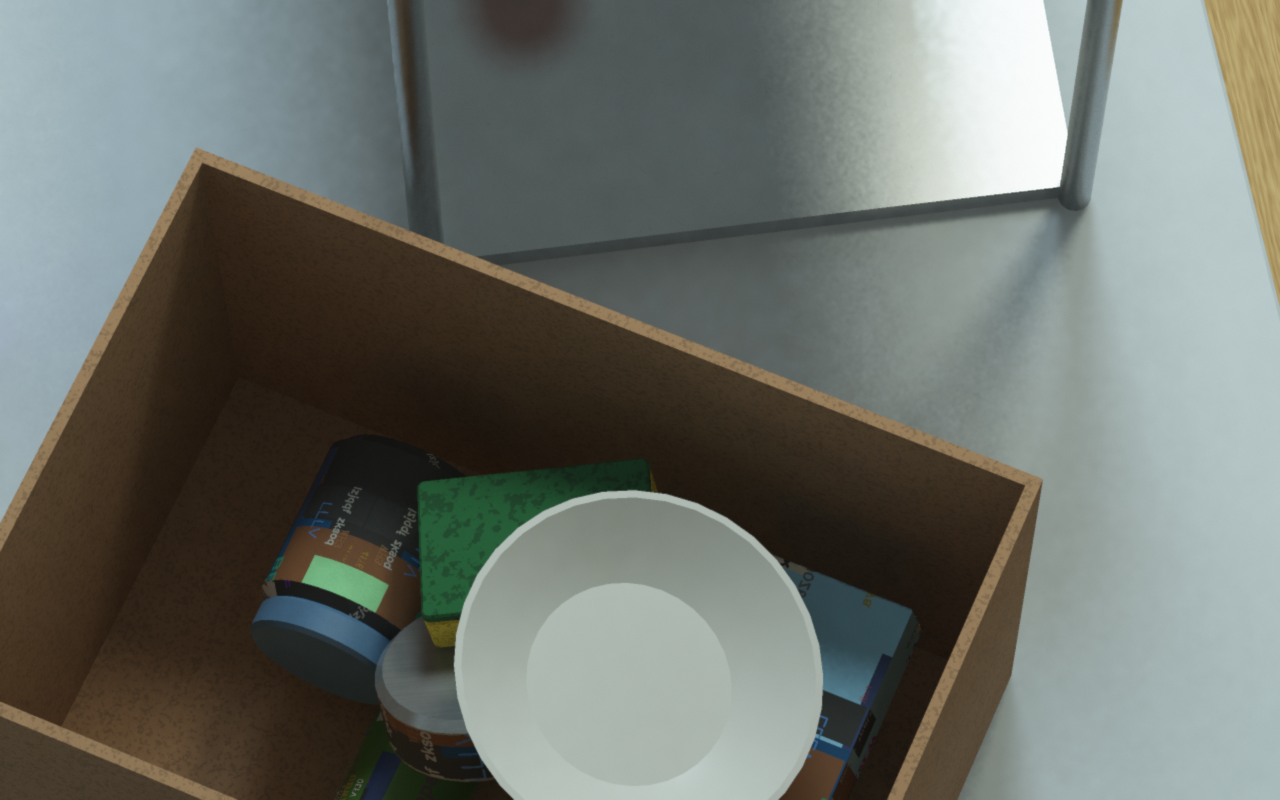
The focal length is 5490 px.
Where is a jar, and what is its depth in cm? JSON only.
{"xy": [349, 566], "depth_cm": 232.8}
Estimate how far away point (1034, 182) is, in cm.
251.2
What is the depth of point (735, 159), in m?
2.517
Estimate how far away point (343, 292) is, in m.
2.345
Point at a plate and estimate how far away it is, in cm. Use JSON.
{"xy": [637, 657], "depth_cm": 225.9}
